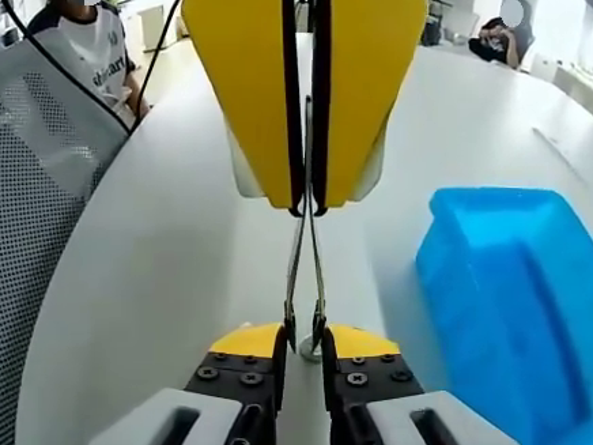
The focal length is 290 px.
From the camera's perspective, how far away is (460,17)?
2274 millimetres

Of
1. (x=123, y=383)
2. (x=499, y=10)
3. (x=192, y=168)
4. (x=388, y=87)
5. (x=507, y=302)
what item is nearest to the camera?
(x=388, y=87)

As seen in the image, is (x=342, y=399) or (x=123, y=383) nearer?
(x=342, y=399)

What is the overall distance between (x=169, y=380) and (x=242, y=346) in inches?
2.58

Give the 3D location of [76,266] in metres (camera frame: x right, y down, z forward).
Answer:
(-0.151, 0.034, 0.155)

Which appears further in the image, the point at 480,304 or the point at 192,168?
the point at 192,168

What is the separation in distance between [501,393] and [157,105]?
0.414 meters

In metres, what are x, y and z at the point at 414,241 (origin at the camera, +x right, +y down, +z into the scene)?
(0.079, 0.014, 0.182)

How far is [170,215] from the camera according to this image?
191 mm

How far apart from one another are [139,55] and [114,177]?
3.649 meters

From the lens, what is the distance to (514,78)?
22.28 inches

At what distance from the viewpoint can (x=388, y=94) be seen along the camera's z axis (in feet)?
0.157

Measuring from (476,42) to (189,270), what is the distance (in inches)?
92.11

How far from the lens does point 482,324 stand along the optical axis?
9.8 cm

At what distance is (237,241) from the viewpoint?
7.05 inches

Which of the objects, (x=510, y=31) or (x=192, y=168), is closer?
(x=192, y=168)

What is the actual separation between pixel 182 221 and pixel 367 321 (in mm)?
136

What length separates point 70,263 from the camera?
6.10 inches

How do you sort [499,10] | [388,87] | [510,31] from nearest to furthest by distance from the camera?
[388,87], [510,31], [499,10]

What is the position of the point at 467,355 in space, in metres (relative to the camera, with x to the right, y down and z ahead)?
(0.077, 0.064, 0.106)

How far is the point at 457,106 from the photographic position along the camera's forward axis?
1.141ft

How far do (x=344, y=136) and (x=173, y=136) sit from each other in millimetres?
260

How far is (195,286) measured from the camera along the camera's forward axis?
156 mm
